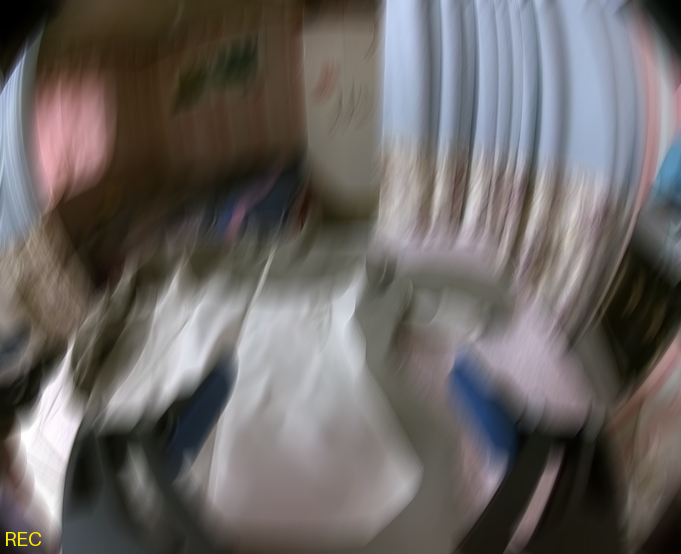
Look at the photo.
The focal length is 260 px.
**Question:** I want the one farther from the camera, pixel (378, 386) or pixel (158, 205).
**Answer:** For pixel (378, 386) versus pixel (158, 205), the deeper object is pixel (158, 205).

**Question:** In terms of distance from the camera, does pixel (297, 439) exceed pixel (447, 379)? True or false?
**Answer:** false

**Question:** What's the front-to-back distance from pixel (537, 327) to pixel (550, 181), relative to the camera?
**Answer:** The camera's distance to pixel (550, 181) is greater than its distance to pixel (537, 327) by 4.6 inches.

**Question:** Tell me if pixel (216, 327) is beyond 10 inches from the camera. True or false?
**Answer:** true

